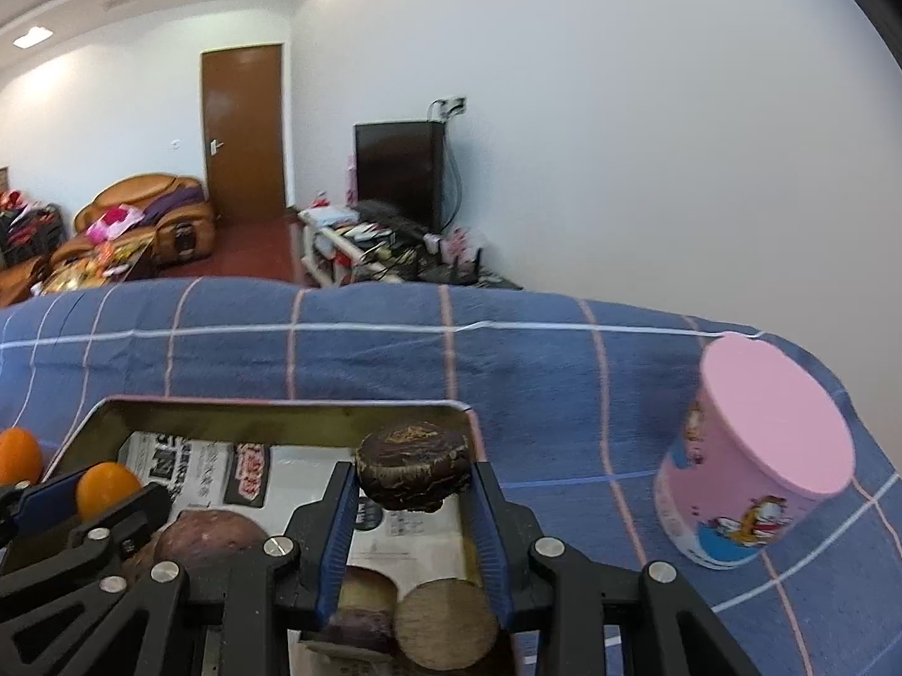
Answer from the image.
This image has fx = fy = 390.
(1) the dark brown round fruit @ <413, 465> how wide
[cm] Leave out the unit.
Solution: 3.3
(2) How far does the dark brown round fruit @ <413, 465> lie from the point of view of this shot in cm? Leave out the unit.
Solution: 10.8
